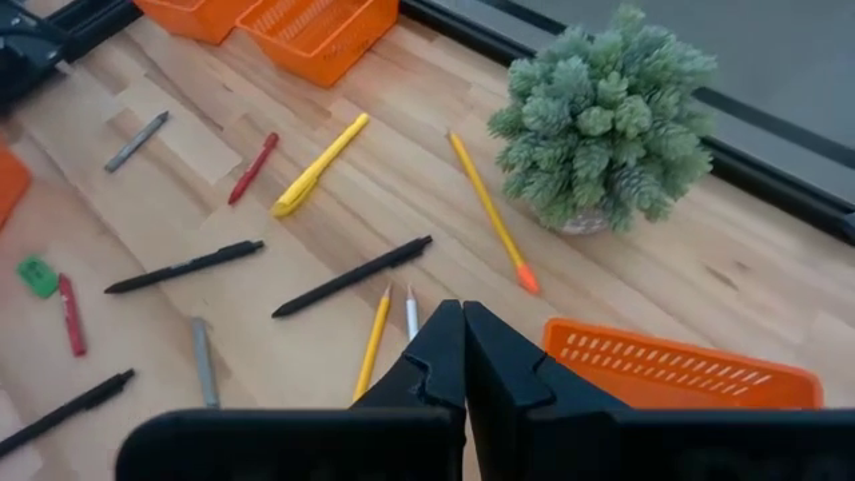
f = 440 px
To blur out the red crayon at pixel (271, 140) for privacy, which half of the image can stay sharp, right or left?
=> right
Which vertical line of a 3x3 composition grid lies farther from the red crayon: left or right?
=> right
